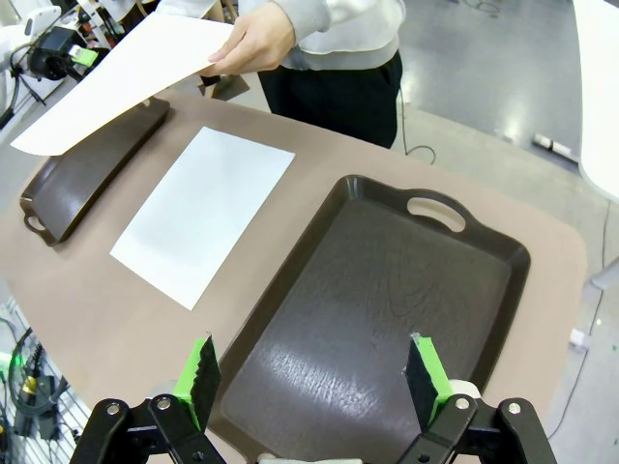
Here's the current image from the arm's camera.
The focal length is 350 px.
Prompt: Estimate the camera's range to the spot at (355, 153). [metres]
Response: approximately 0.542 m

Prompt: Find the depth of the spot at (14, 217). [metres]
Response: approximately 0.658 m

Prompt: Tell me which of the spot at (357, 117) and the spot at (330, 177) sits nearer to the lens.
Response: the spot at (330, 177)

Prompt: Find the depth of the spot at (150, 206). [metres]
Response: approximately 0.567 m

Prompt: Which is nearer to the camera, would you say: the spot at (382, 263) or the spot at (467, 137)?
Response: the spot at (382, 263)

